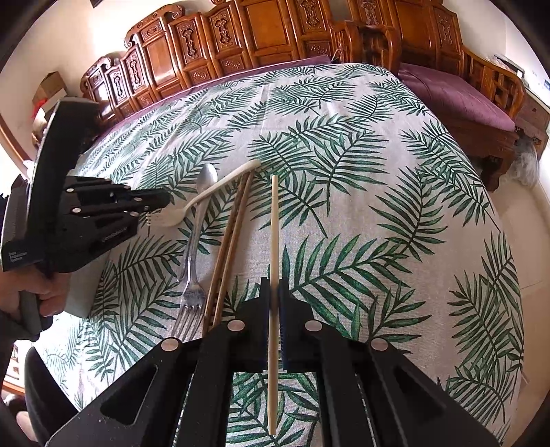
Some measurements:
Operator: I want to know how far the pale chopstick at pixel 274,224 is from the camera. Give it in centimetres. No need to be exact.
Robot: About 16 cm from the camera.
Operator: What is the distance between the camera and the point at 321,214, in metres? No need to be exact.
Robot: It's 0.19 m away.
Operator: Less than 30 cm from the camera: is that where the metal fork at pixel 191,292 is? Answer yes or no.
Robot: yes
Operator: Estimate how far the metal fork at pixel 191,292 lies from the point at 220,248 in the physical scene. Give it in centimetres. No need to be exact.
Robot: About 5 cm, straight-line.
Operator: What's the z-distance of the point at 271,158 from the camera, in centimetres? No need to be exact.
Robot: It's about 25 cm away.
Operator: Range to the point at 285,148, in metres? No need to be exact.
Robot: Estimated at 0.25 m.
